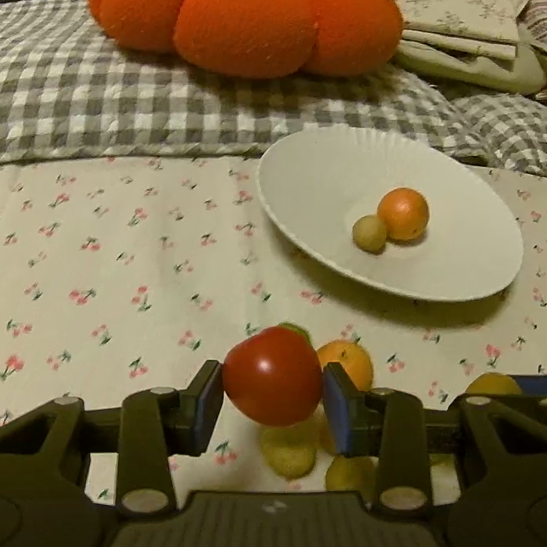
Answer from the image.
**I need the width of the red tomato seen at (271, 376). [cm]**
3.3 cm

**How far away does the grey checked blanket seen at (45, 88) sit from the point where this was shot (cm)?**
34.5 cm

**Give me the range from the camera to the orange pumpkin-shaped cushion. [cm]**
33.6 cm

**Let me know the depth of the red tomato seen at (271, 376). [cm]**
14.0 cm

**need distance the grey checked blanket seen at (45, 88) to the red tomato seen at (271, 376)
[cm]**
35.8 cm

